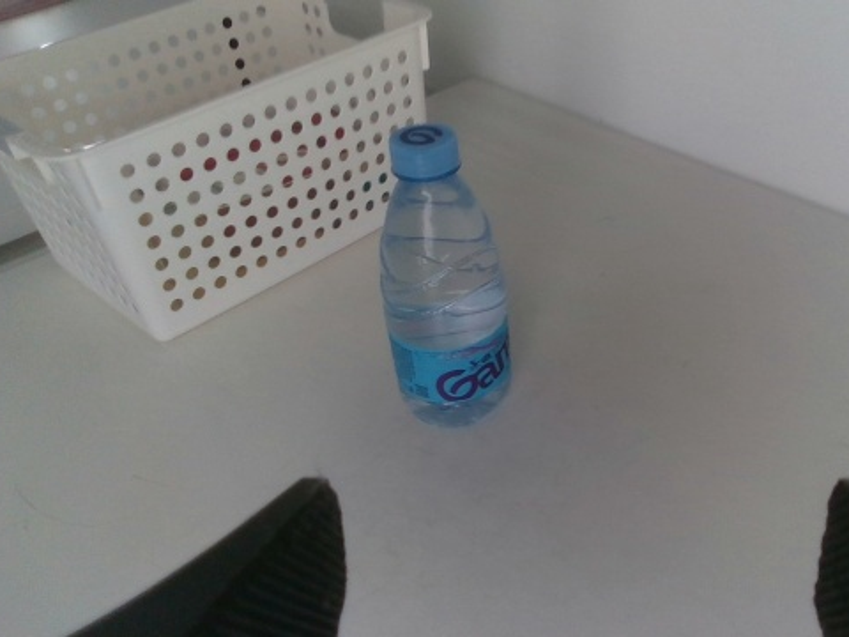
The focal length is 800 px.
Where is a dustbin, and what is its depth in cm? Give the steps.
Pixel: (209, 160)
Opposite edges: (30, 215), (423, 96)
Size in the image = √((423 − 30)² + (215 − 96)²) = 411 px
Real size ≈ 26.8 cm
Distance from the camera = focal length × real size ÷ size in the image = 800 × 26.8 ÷ 411 = 52.2 cm
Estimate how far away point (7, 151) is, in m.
0.439
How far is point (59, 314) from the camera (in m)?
0.552
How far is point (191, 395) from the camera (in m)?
0.478
